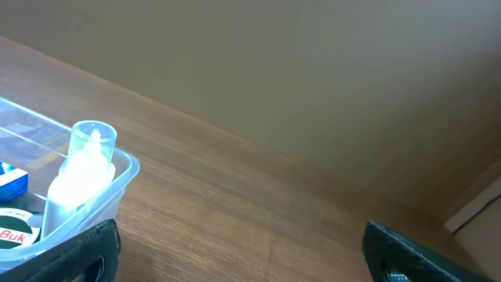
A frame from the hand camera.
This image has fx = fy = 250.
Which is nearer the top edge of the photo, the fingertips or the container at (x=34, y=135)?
the container at (x=34, y=135)
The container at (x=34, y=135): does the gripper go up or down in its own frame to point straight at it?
down
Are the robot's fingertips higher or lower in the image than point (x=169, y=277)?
higher
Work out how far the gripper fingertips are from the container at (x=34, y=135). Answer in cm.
28.4
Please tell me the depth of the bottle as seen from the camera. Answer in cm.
19.2
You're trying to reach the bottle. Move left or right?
left
